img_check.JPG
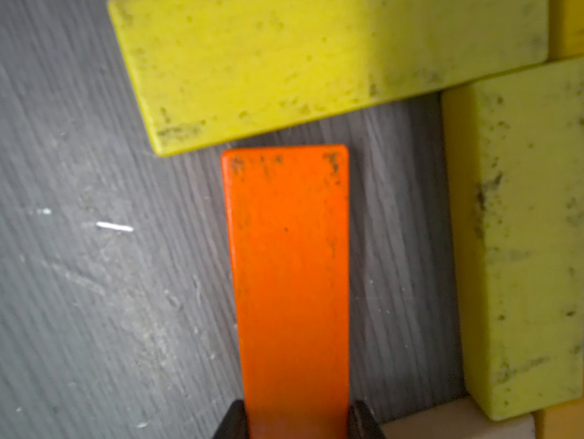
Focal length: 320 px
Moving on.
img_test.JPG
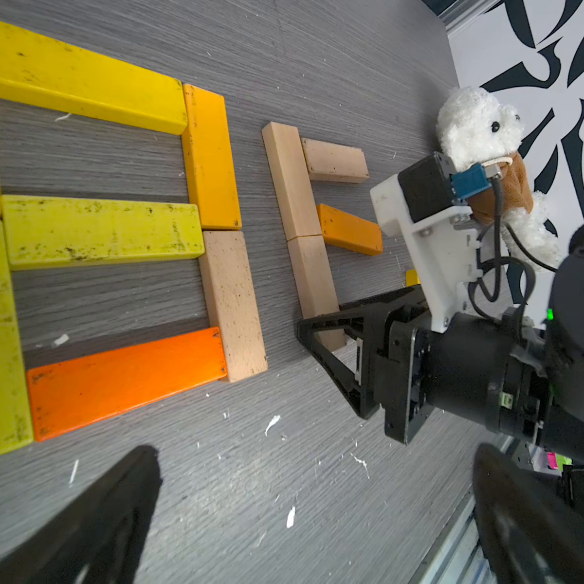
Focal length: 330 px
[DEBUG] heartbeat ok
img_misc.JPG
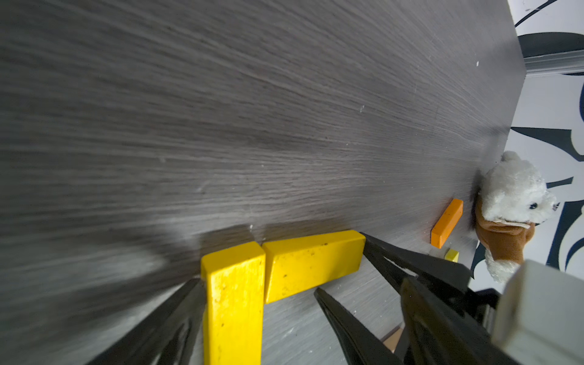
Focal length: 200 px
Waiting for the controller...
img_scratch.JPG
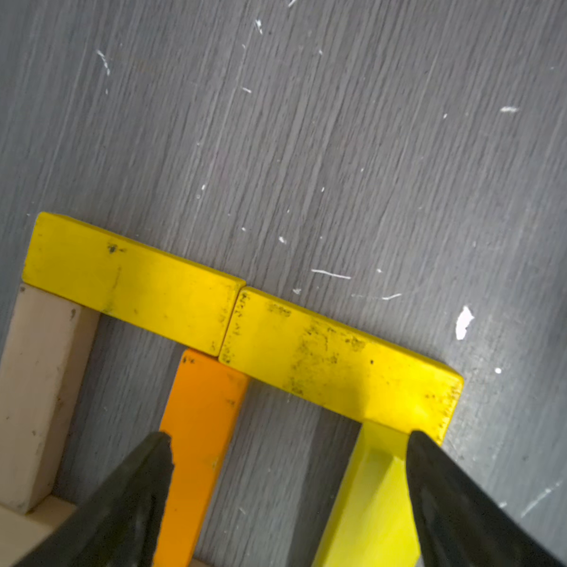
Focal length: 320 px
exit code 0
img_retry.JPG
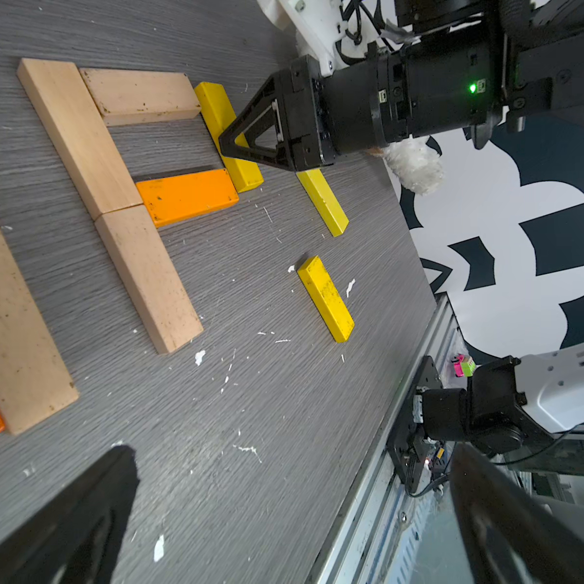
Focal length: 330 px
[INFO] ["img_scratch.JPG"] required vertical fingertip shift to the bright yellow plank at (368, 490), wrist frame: down 30 millimeters
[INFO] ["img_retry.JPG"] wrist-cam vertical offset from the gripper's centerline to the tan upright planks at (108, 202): up 38 millimeters
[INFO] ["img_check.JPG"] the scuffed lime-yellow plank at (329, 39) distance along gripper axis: 14 millimeters
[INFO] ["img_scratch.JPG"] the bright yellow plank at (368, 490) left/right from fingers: right 32 millimeters
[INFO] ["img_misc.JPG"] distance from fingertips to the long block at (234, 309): 33 millimeters
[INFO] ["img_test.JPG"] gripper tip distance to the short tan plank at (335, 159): 268 millimeters
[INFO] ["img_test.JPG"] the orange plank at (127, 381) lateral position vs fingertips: left 88 millimeters
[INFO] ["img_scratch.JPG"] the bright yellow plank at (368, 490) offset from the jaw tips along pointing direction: 7 millimeters
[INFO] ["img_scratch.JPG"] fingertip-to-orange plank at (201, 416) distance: 43 millimeters
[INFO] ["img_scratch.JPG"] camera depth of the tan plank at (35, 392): 131 millimeters
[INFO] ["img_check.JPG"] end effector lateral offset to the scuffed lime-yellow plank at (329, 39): right 4 millimeters
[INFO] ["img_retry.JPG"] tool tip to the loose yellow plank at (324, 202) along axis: 331 millimeters
